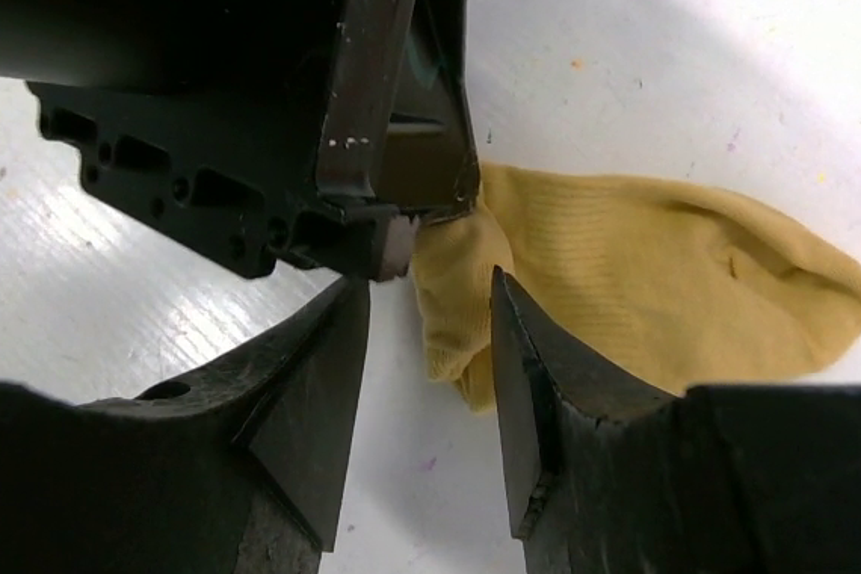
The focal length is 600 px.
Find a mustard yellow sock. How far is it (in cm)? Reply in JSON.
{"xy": [689, 283], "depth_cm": 17.8}
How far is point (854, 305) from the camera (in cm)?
17.7
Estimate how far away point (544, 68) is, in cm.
19.6
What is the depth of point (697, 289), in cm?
17.8
